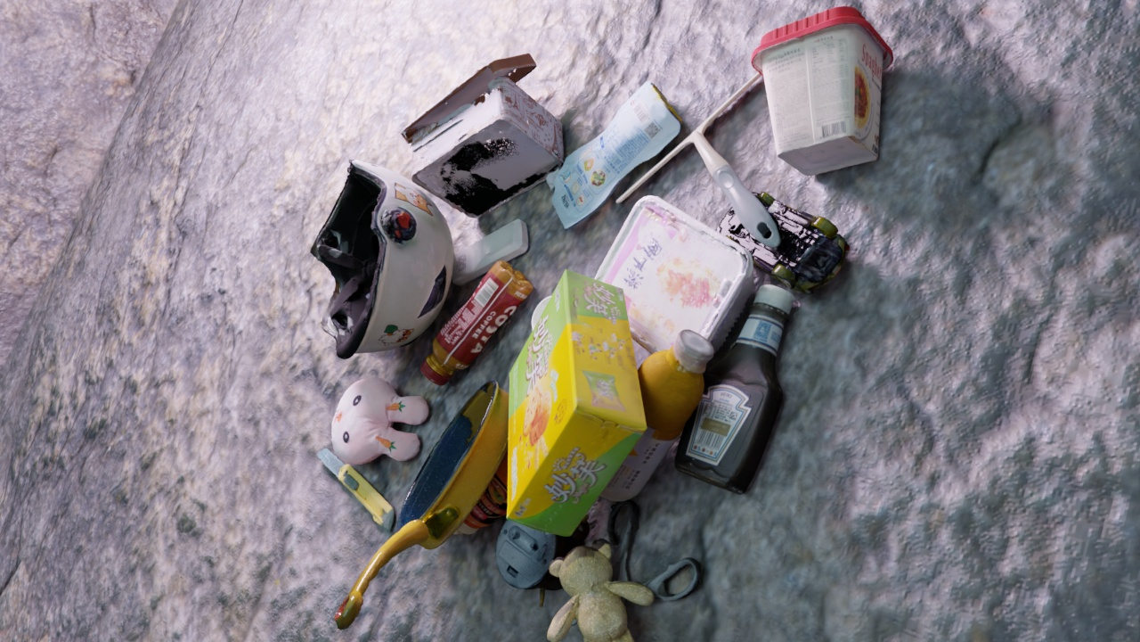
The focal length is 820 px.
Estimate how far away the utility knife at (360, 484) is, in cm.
110.8
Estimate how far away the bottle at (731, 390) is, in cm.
77.2
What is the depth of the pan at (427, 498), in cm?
83.1
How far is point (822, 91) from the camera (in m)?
0.74
